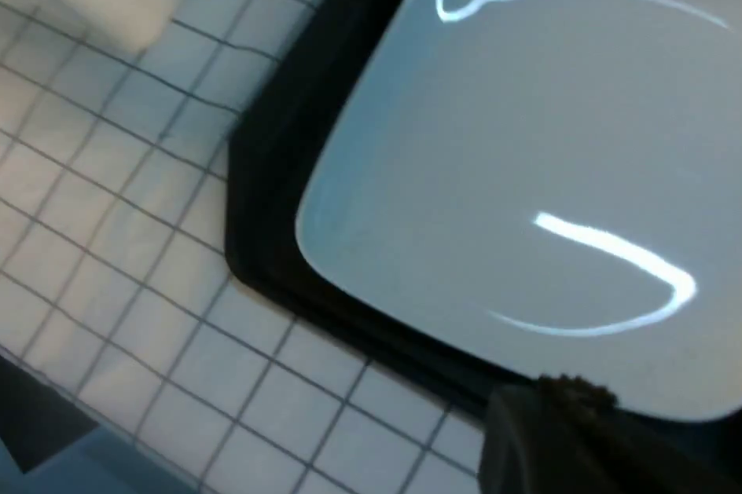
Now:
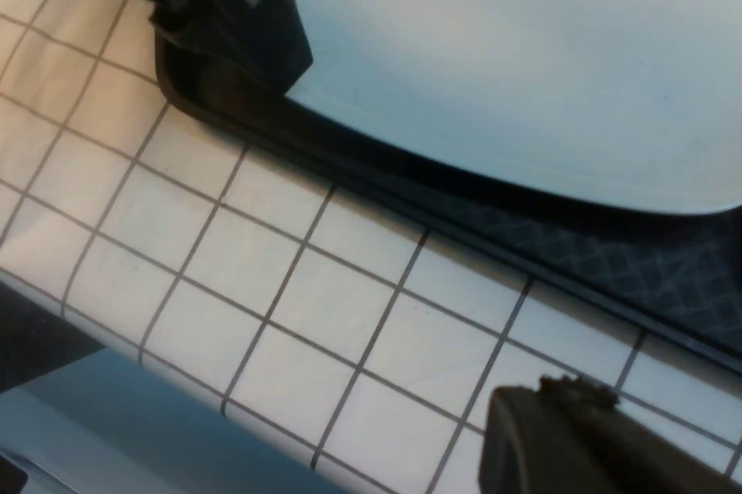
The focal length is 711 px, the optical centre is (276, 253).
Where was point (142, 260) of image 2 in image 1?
[206, 406]
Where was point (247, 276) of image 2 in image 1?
[295, 425]
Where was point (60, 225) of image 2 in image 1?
[136, 371]
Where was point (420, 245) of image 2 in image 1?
[446, 413]
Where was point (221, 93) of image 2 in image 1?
[276, 266]
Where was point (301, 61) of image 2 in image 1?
moved
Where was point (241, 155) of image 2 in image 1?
[293, 321]
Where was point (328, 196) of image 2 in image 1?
[366, 362]
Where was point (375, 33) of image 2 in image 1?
[408, 224]
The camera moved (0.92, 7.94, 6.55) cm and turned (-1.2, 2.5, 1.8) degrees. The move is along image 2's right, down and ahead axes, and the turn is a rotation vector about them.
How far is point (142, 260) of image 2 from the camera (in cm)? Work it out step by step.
Same point in image 1: (206, 406)
Lens distortion: small
Corrected for the turn = (206, 406) rotated by (1.2, -2.5, -1.8) degrees = (180, 394)
Parallax in y = 394 - 260 = 134 px
Pixels from centre = 394 - 253 = 141 px
Depth = (focal length * move down - pixels from centre * move ahead) / parallax = (711 * 7.94 - 141 * 6.55) / 134 = (5645.34 - 923.55) / 134 = 4721.79 / 134 = 35.2 cm
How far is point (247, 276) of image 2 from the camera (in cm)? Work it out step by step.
Same point in image 1: (295, 425)
Lens distortion: small
Corrected for the turn = (295, 425) rotated by (1.2, -2.5, -1.8) degrees = (269, 409)
Parallax in y = 409 - 276 = 133 px
Pixels from centre = 409 - 253 = 156 px
Depth = (focal length * move down - pixels from centre * move ahead) / parallax = (711 * 7.94 - 156 * 6.55) / 133 = (5645.34 - 1021.8) / 133 = 4623.54 / 133 = 34.8 cm
